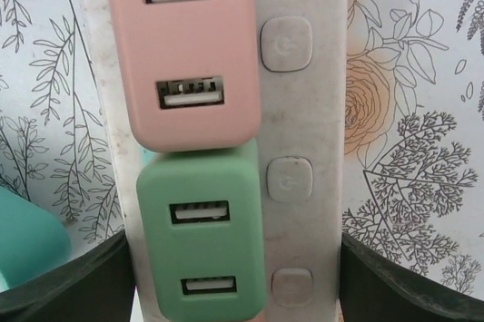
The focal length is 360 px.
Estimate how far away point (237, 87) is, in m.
0.080
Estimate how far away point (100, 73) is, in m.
0.107
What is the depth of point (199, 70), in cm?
7.8
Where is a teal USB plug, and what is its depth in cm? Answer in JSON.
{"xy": [200, 203], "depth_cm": 9.1}
